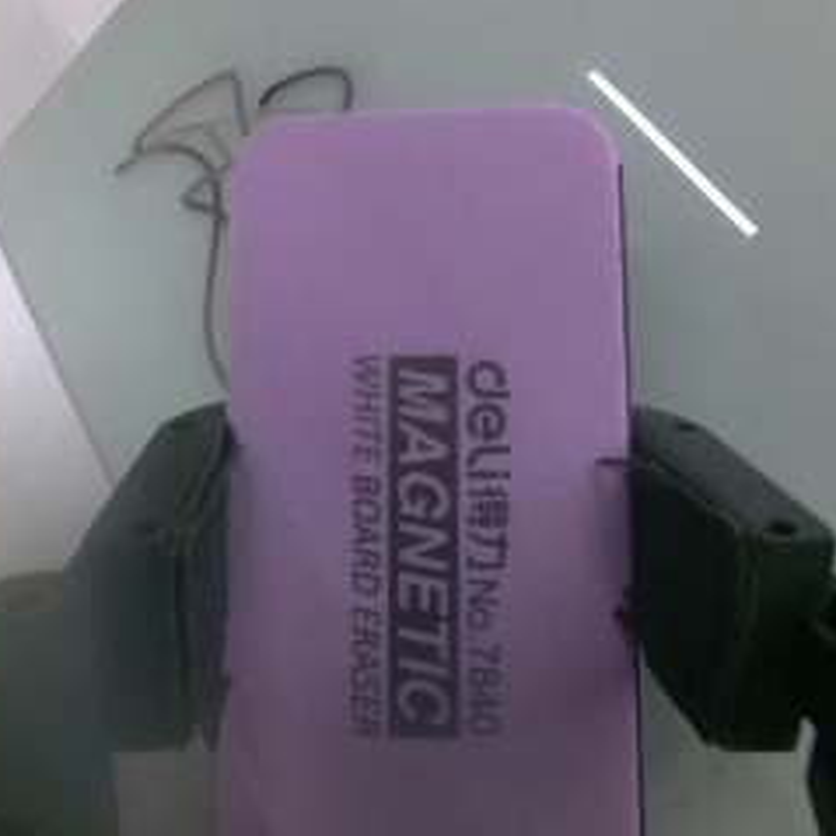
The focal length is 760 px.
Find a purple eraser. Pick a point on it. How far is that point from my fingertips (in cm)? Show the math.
Where the fingertips would meet: pixel (415, 460), depth ≈ 11.2 cm
Purple eraser: pixel (431, 655), depth ≈ 7.9 cm
Ahead = object depth - fingertip depth = 7.9 - 11.2 = -3.3 cm
Right of the fingertips ≈ -0.1 cm
Down from the fingertips ≈ 1.9 cm
Straight-line distance = √(ahead² + right² + down²) = √((-3.3)² + (-0.1)² + 1.9²) = 3.8 cm
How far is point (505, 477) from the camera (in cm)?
8.1
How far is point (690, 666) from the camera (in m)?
0.073
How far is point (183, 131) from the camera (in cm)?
15.9
